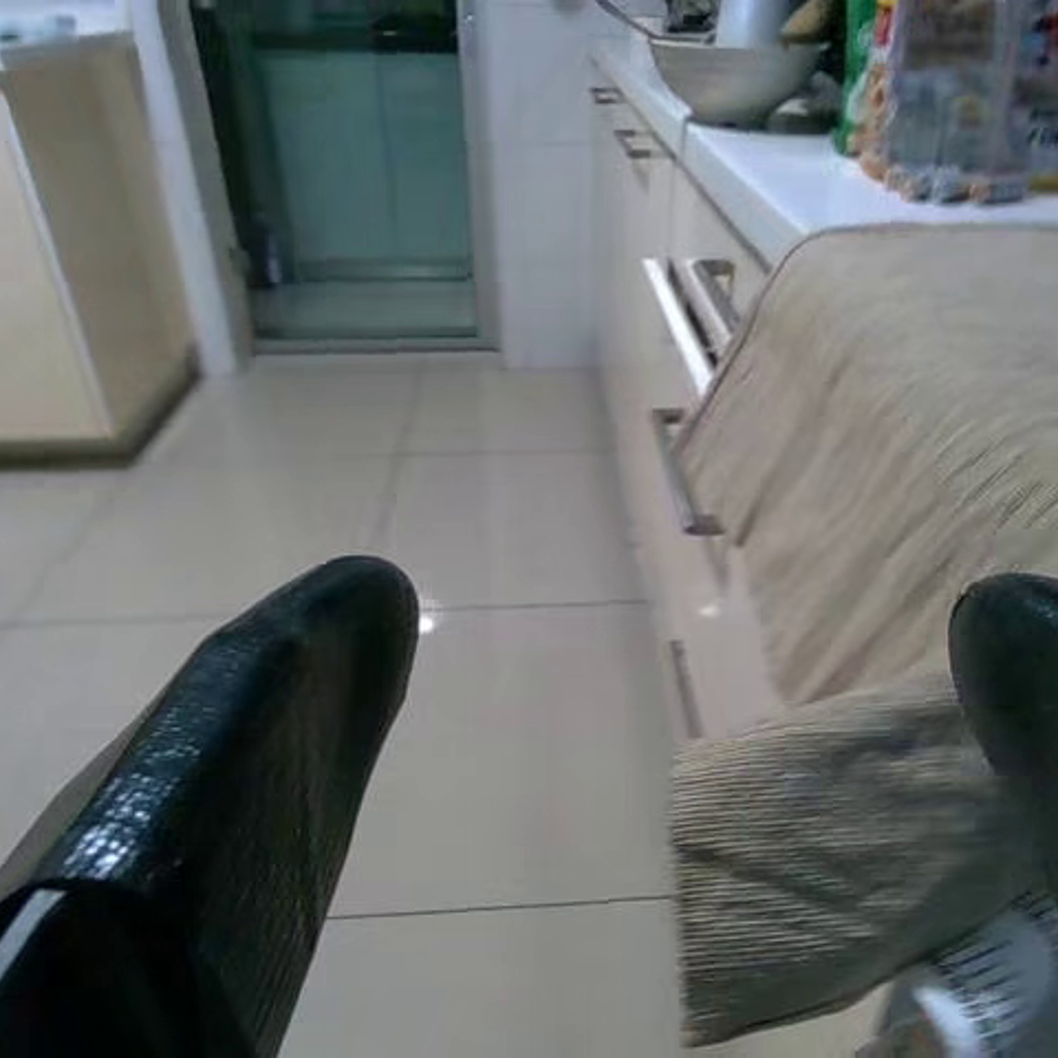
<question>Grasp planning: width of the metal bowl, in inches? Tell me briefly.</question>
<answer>About 2.4 in.</answer>
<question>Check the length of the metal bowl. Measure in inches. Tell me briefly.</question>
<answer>Somewhere around 4.6 in.</answer>
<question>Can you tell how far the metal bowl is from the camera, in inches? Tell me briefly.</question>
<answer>Looks like 29.8 in.</answer>
